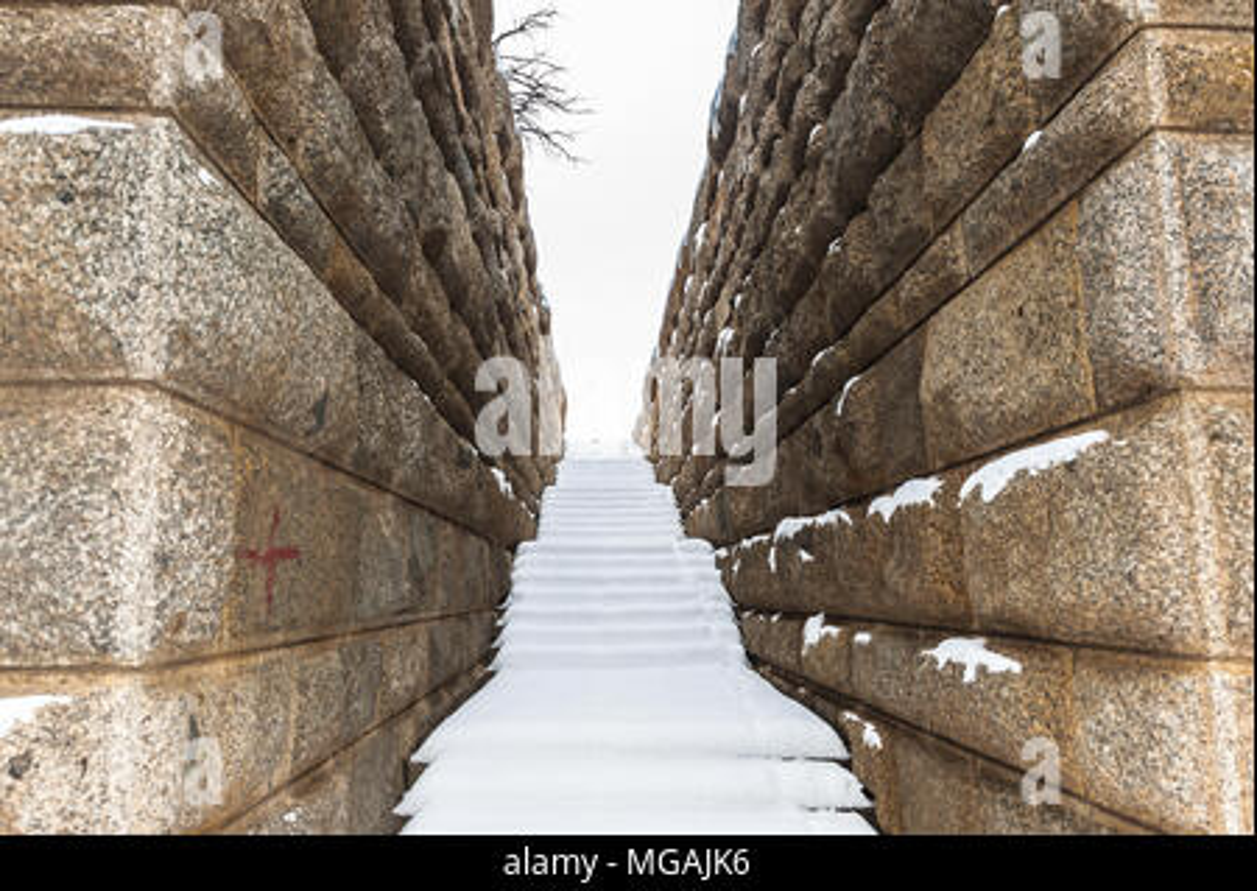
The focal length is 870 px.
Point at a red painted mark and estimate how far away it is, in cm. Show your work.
Position in the image: (272, 560)
Endpoints: (266, 610), (277, 509)
Apparent size = sqrt((277 - 266)**2 + (610 - 509)**2) = 102 px
Real size ~ 21.3 cm
Distance from the camera = focal length * real size / apparent size = 870 * 21.3 / 102 = 181.7 cm
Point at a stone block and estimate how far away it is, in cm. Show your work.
Position in the image: (1009, 353)
Endpoints: (945, 465), (1076, 216)
Apparent size = sqrt((1076 - 945)**2 + (465 - 216)**2) = 281 px
Real size ~ 60.9 cm
Distance from the camera = focal length * real size / apparent size = 870 * 60.9 / 281 = 188.6 cm
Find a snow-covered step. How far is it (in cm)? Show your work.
Position in the image: (638, 780)
Endpoints: (414, 786), (861, 791)
Apparent size = sqrt((861 - 414)**2 + (791 - 786)**2) = 447 px
Real size ~ 144.0 cm
Distance from the camera = focal length * real size / apparent size = 870 * 144.0 / 447 = 280.3 cm
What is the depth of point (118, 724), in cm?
139.8
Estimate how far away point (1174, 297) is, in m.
1.466
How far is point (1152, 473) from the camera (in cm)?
147.7
